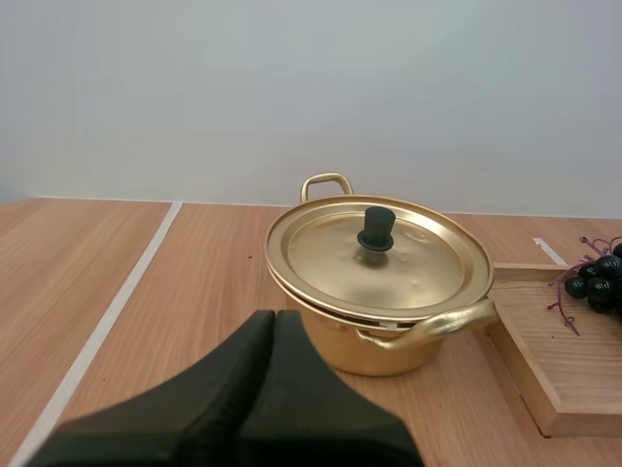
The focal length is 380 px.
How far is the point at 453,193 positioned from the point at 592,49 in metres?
0.209

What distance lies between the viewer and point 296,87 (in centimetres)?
41.6

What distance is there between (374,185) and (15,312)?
38.7cm

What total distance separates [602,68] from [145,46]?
496 millimetres

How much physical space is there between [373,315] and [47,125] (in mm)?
439

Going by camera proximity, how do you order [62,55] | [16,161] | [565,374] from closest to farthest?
1. [565,374]
2. [62,55]
3. [16,161]

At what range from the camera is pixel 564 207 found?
0.509 meters

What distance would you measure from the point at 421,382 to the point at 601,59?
404 millimetres

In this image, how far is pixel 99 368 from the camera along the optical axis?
0.266m

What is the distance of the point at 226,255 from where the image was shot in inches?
15.53

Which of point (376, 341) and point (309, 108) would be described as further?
point (309, 108)

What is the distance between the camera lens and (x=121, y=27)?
0.380m

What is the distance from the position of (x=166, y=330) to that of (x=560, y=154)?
489 millimetres

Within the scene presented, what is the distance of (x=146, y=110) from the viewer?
0.425 meters

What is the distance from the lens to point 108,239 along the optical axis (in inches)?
16.02

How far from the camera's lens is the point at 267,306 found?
32.9cm

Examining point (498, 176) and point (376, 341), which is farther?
point (498, 176)

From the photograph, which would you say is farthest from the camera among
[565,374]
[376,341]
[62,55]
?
[62,55]

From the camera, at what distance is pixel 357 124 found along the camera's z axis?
1.445 ft

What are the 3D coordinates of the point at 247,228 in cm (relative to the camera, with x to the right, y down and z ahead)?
(-8.3, -0.3, 44.5)

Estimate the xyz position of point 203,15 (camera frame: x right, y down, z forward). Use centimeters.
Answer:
(-11.5, -21.7, 37.7)

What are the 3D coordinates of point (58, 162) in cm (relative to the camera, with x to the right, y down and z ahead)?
(-31.5, -8.3, 45.5)

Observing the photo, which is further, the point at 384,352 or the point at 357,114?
the point at 357,114
